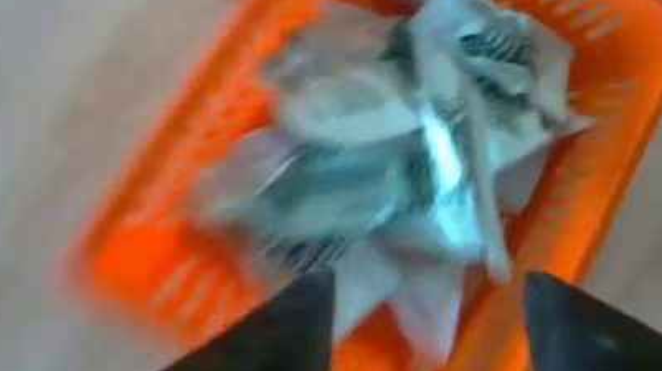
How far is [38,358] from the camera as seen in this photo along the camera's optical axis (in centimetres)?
16.6

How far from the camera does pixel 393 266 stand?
15.0 cm

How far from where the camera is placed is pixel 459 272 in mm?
153

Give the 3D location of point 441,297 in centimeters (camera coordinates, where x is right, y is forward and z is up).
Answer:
(3.3, 15.5, -3.3)

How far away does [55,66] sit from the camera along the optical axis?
0.571ft

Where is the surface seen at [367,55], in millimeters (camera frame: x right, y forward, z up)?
(11, 157, 38)

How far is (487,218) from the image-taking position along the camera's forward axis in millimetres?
146

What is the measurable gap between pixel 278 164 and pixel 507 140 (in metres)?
0.067

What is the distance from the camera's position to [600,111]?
165mm

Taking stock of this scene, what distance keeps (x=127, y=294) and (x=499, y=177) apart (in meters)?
0.105

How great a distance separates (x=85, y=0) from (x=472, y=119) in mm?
126

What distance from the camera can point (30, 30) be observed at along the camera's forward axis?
0.174 m

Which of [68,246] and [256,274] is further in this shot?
[68,246]

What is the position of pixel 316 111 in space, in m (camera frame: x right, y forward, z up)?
(-0.003, 0.143, 0.019)

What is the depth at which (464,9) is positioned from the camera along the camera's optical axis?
153 mm

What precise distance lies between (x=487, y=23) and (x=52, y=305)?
6.08 inches

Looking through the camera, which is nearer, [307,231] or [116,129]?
[307,231]

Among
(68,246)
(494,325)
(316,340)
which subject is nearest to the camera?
(316,340)

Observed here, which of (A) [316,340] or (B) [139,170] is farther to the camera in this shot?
(B) [139,170]

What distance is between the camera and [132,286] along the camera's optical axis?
0.122 meters

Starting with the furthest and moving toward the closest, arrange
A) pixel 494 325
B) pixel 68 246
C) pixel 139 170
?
1. pixel 68 246
2. pixel 494 325
3. pixel 139 170

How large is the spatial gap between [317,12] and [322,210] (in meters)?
0.066

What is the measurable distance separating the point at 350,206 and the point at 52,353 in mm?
102
